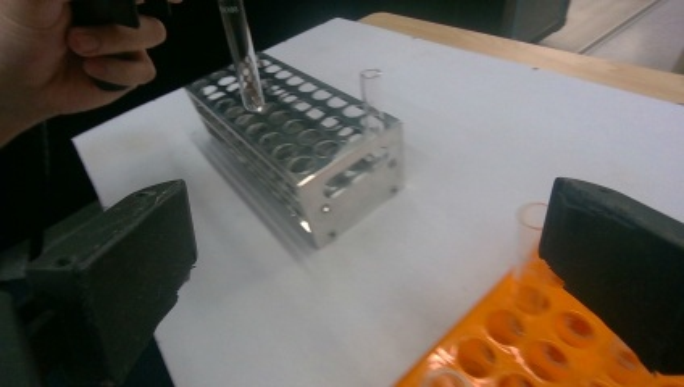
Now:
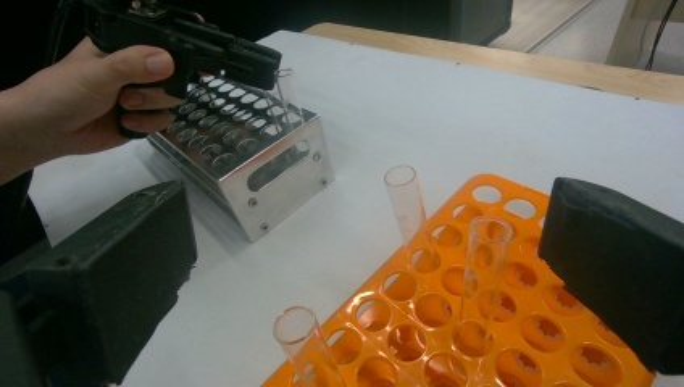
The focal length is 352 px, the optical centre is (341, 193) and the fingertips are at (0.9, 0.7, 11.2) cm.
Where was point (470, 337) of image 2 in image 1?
out of view
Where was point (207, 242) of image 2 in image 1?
[270, 245]
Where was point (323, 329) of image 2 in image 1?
[419, 366]
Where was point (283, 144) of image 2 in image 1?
[363, 149]
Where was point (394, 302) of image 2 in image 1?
[501, 346]
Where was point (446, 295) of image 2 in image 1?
[559, 345]
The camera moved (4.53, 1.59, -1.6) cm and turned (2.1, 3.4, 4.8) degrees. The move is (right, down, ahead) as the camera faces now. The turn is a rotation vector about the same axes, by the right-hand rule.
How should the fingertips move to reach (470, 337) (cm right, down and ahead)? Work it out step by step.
Same point in image 1: out of view, so can't triangulate
Estimated depth ≈ 16.6 cm
Right of the camera = (x - centre x) × depth / focal length = (470 - 341) × 16.6 / 352 = 6.1 cm
Down from the camera = (y - centre y) × depth / focal length = (337 - 193) × 16.6 / 352 = 6.8 cm
Offset = (right, down, depth) - fingertips = (6.1, 6.8, 16.6) - (0.9, 0.7, 11.2) = (5.2, 6.1, 5.4) cm
Between the fingers? no
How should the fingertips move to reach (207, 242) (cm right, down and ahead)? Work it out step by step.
Same point in image 1: (270, 245)
Lens distortion: small
Corrected for the turn = (270, 245) rotated by (-2.1, -3.4, -4.8) degrees = (253, 266)
Disparity in x = 253 - 207 = 46 px
Pixels from centre = 253 - 341 = -88 px
Depth = (focal length × move right - pixels from centre × move ahead) / disparity = (352 × 4.53 - (-88) × (-1.6)) / 46 = (1594.56 - 140.8) / 46 = 1453.76 / 46 = 31.6 cm
Right of the camera ≈ -12.1 cm
Down from the camera ≈ 4.5 cm
Offset = (right, down, depth) - fingertips = (-12.1, 4.5, 31.6) - (0.9, 0.7, 11.2) = (-13.0, 3.8, 20.4) cm
Between the fingers? no
